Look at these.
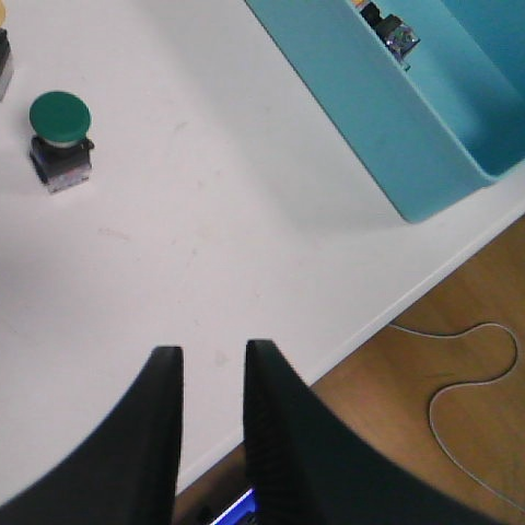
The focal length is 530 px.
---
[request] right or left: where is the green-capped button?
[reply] left
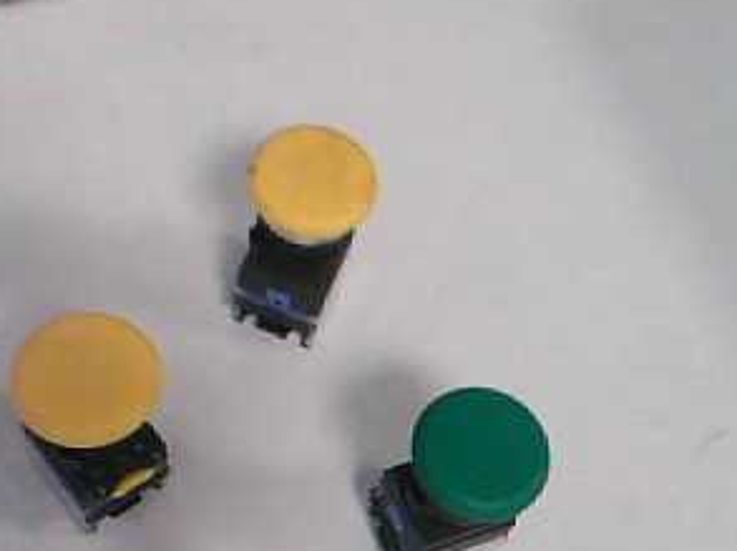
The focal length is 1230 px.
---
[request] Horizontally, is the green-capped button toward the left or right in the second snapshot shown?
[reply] right
